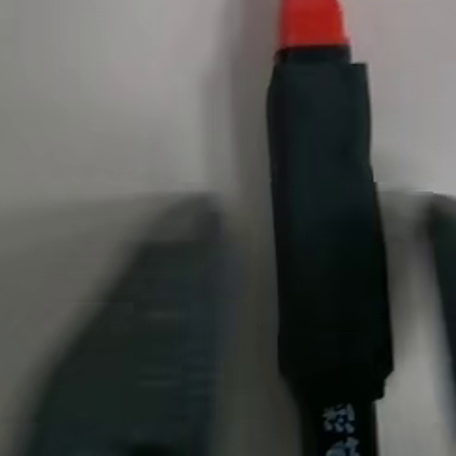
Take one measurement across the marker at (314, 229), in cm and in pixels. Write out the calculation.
Physical size ≈ 1.4 cm
Edge pixels: (275, 231), (381, 227)
Size in pixels = √((381 - 275)² + (231 - 227)²) = 106 px
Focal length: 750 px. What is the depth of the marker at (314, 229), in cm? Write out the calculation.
Distance = focal length · physical size / size in pixels = 750 · 1.4 / 106 = 9.9 cm
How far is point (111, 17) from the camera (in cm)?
11.0
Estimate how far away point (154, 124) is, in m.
0.108
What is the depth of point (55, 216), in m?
0.104
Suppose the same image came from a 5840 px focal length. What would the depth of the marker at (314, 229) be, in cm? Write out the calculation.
Distance = focal length · physical size / size in pixels = 5840 · 1.4 / 106 = 77.1 cm
